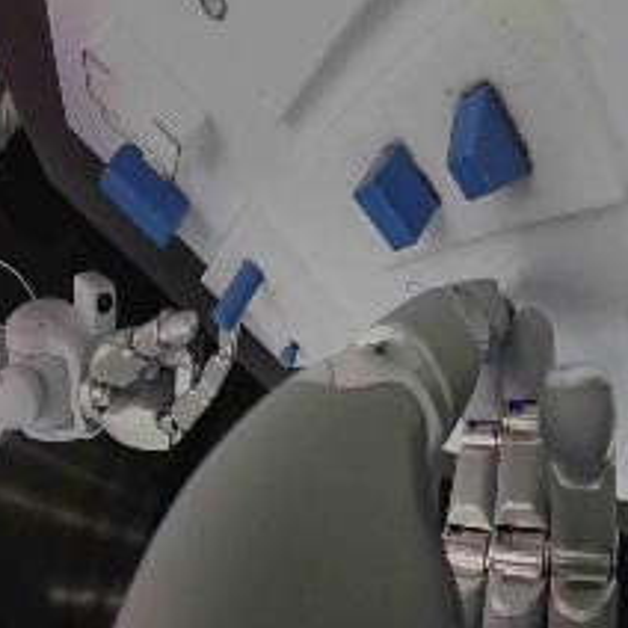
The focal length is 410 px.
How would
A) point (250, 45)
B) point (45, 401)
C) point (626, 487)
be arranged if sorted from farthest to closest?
point (45, 401) → point (626, 487) → point (250, 45)

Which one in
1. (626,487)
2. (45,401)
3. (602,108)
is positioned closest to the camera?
(602,108)

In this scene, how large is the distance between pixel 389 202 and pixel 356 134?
1.08 inches

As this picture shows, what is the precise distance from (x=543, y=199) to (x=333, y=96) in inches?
3.08

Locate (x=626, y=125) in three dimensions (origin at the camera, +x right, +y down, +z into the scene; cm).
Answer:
(7.2, -4.3, 7.9)

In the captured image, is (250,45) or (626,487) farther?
(626,487)

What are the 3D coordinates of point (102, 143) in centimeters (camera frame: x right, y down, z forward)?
(-16.4, -11.3, 29.8)

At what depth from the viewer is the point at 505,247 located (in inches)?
5.26

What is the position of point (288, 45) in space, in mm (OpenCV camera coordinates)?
(-10, -71, 128)

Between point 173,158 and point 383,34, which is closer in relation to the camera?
point 383,34

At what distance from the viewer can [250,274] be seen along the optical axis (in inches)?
9.72

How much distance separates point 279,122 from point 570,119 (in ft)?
0.385

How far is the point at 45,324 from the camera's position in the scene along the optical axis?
1.135ft

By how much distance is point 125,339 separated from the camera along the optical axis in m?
0.334

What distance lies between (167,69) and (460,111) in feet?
0.494

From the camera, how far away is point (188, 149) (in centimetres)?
20.1

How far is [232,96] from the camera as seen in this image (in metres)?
0.178

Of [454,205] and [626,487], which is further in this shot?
[626,487]

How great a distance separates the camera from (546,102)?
0.084 metres

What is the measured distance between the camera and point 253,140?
19.1 cm

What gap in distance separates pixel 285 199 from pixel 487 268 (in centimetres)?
10.5

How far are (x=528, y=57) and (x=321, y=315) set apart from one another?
0.576ft

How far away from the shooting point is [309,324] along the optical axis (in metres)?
0.262
